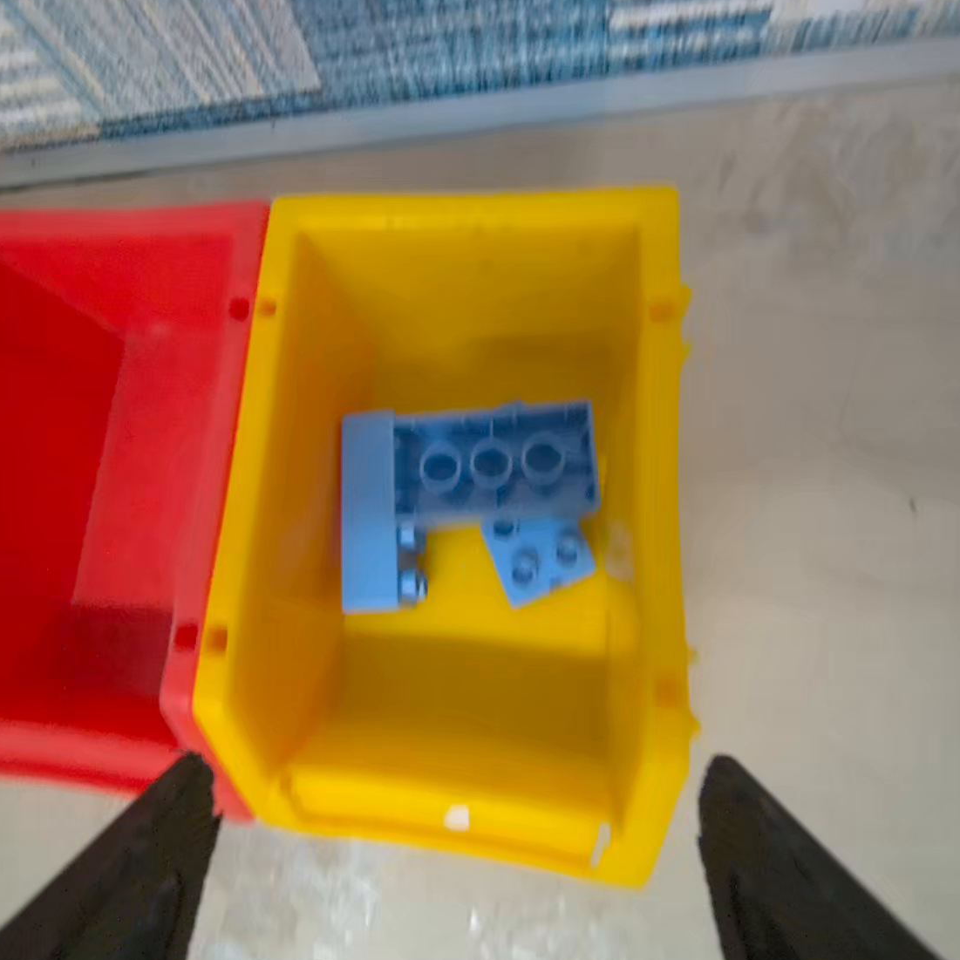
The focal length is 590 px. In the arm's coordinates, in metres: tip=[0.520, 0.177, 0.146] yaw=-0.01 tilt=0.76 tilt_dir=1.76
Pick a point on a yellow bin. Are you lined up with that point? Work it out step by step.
Yellow bin: at (468, 725)
Where the gripper would land, going straight down: (514, 718)
Offset right in the picture ≈ -0.016 m
Offset up in the picture ≈ -0.002 m
Picture right, in the arm's axes = (cos(yaw), sin(yaw)) = (cos(-0.01), sin(-0.01)) = (1.000, -0.010)
Picture up, in the arm's axes = (-sin(yaw), cos(yaw)) = (0.010, 1.000)
Move = offset right × picture right + offset up × picture up = -0.016 × (1.000, -0.010) + (-0.002) × (0.010, 1.000) = (-0.016, -0.002) m
Goal = tip + move = (0.520, 0.177) + (-0.016, -0.002) = (0.504, 0.175) m
Distance to move = √((-0.016)² + (-0.002)²) = 0.016 m
Lined up (within 0.02 m)? 0.016 < 0.02, so yes
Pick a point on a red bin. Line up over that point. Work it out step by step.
Red bin: at (21, 616)
Where the gripper would land, going straight down: (514, 718)
Offset right in the picture ≈ -0.184 m
Offset up in the picture ≈ 0.035 m
Picture right, in the arm's axes = (cos(yaw), sin(yaw)) = (cos(-0.01), sin(-0.01)) = (1.000, -0.010)
Picture up, in the arm's axes = (-sin(yaw), cos(yaw)) = (0.010, 1.000)
Move = offset right × picture right + offset up × picture up = -0.184 × (1.000, -0.010) + 0.035 × (0.010, 1.000) = (-0.184, 0.037) m
Goal = tip + move = (0.520, 0.177) + (-0.184, 0.037) = (0.336, 0.214) m
Distance to move = √((-0.184)² + 0.037²) = 0.188 m
Lined up to begin with (within 0.02 m)? 0.188 ≥ 0.02, so no
